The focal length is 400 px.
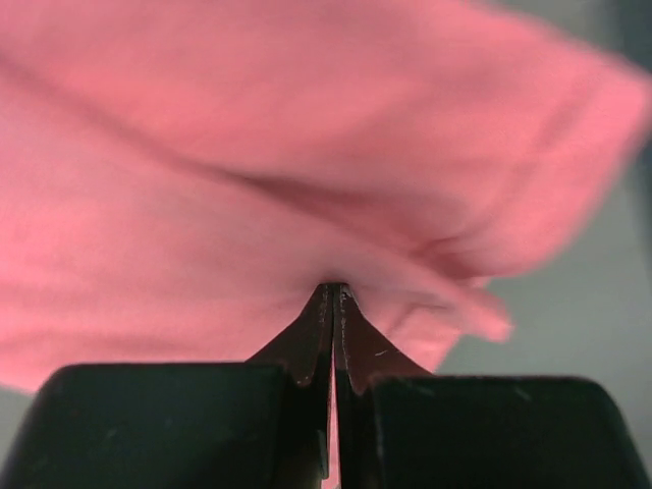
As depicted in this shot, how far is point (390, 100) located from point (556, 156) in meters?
0.053

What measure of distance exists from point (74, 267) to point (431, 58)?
14.8 centimetres

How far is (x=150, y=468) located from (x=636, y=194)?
15.2 centimetres

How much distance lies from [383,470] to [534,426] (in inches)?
0.49

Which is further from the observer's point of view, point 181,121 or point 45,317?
point 45,317

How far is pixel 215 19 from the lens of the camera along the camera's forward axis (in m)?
0.115

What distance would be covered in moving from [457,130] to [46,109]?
133mm

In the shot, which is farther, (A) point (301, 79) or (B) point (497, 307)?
(B) point (497, 307)

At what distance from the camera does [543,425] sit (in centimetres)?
3.1

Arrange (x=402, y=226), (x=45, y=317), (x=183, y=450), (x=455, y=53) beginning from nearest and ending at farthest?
(x=183, y=450), (x=455, y=53), (x=402, y=226), (x=45, y=317)

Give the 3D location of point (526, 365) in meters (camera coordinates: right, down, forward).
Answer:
(0.083, 0.051, 0.168)

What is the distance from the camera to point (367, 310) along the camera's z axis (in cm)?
15.5

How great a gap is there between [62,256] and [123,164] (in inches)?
1.88

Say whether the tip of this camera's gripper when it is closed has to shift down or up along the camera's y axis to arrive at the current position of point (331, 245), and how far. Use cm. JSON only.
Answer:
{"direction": "up", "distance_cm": 1.9}

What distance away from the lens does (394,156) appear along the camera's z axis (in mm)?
126

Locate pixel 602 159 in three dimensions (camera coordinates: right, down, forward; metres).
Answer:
(0.082, -0.026, 0.119)

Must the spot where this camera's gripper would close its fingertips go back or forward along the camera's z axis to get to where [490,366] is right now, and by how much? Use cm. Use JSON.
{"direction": "forward", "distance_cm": 2.0}

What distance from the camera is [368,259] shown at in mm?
141

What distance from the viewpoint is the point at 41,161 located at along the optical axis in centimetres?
13.7

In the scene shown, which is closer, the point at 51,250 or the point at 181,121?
the point at 181,121

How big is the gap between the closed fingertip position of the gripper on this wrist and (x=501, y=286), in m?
0.063

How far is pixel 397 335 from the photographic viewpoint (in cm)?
15.8

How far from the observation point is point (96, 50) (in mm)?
121

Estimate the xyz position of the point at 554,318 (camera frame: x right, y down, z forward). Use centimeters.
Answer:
(8.7, 2.9, 15.4)

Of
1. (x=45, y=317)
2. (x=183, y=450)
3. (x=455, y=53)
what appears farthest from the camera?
(x=45, y=317)

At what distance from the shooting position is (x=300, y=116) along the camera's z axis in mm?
125

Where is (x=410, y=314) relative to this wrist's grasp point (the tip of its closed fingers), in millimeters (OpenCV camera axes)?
(30, 8, 6)
